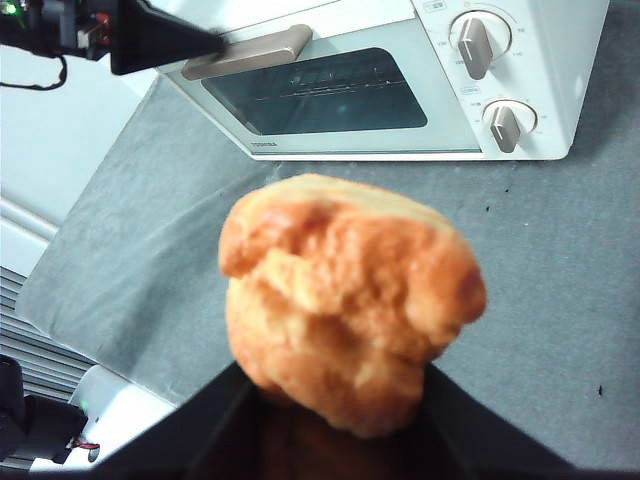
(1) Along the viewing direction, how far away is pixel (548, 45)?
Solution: 268 millimetres
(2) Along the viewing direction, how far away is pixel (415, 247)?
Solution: 80 millimetres
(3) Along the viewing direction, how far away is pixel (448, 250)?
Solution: 81 millimetres
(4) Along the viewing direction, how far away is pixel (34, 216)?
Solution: 1336 millimetres
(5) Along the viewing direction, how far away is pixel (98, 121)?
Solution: 1457 millimetres
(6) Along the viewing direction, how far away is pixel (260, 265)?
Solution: 83 millimetres
